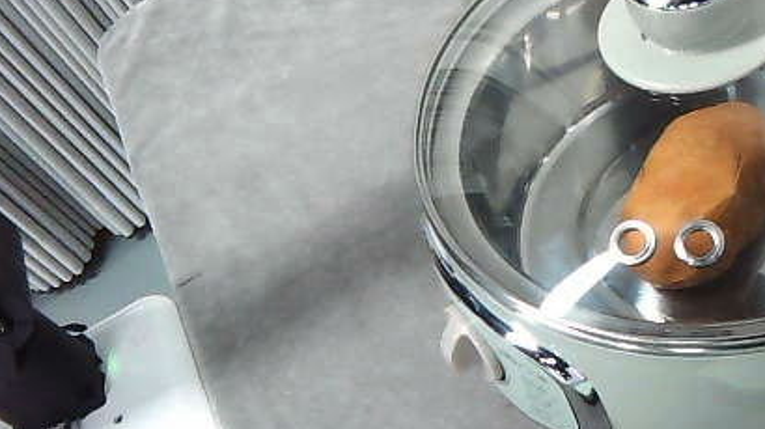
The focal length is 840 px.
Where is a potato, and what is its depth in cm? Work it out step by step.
Pixel: (717, 161)
Edges: (653, 284), (754, 106)
Size in pixels = √((754 - 653)² + (284 - 106)²) = 205 px
True size ≈ 9.0 cm
Depth = focal length · true size / size in pixels = 840 · 9.0 / 205 = 36.9 cm
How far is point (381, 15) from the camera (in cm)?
63.4
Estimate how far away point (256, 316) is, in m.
0.51
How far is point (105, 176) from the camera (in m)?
1.47
